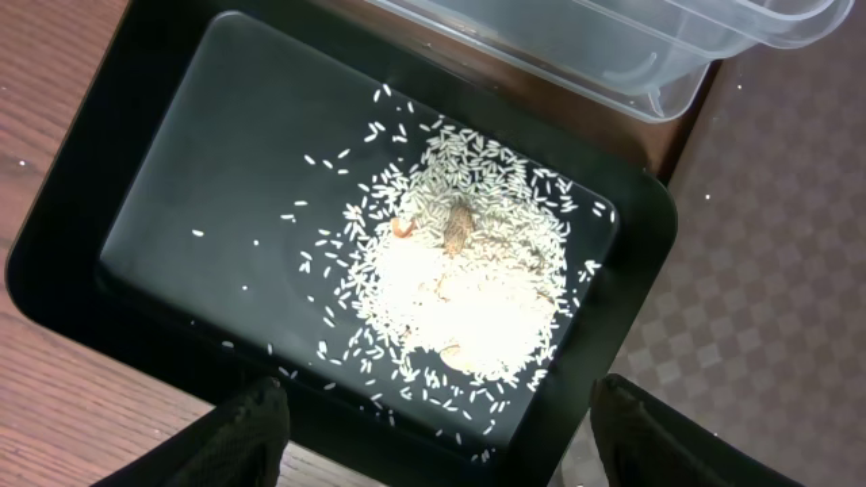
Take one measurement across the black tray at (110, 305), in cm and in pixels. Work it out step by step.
Physical size ≈ 26.9 cm
Opposite edges: (78, 117), (605, 369)
Size in the image = √((605 - 78)² + (369 - 117)²) = 584 px
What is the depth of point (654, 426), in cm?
6.6
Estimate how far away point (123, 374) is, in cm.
24.0
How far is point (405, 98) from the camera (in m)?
0.235
